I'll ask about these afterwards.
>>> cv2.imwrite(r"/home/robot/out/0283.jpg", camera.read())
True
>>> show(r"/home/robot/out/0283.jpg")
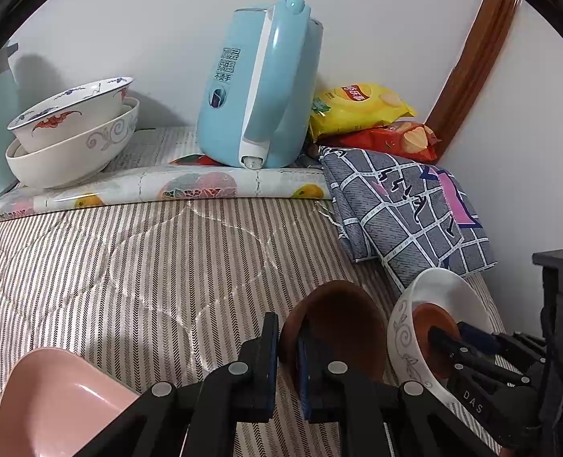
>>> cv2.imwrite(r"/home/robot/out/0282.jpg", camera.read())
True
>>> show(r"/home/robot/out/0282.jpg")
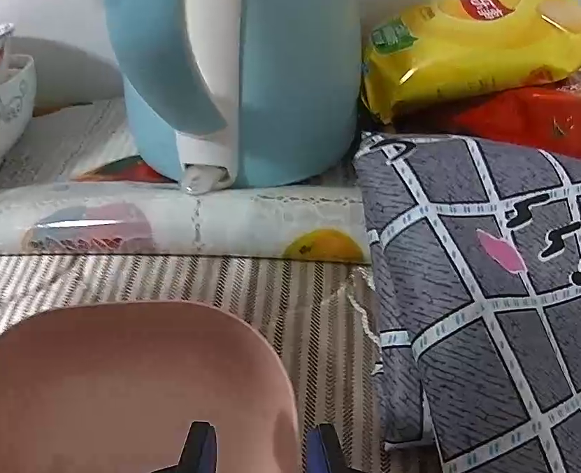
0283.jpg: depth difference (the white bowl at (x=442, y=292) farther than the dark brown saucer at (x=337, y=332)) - 8 centimetres
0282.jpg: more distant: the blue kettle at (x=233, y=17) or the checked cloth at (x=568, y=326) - The blue kettle
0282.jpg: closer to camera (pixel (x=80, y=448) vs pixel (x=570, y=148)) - Pixel (x=80, y=448)
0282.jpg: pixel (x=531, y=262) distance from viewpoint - 16 centimetres
